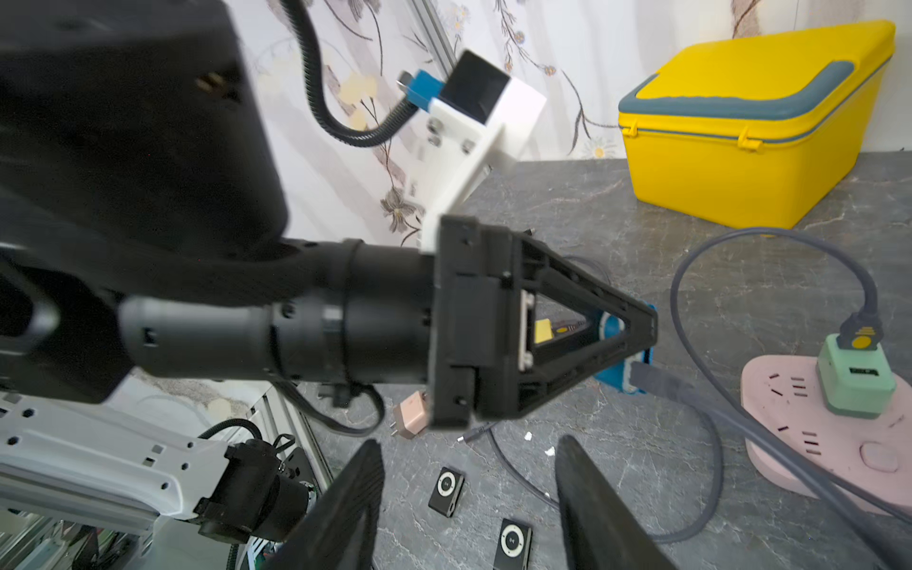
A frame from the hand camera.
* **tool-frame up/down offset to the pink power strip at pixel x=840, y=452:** 11.8 cm down
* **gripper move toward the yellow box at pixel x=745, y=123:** 28.2 cm right, 7.3 cm up and 29.2 cm forward
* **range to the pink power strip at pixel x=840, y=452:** 22.7 cm
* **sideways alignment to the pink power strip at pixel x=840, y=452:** 26.7 cm right
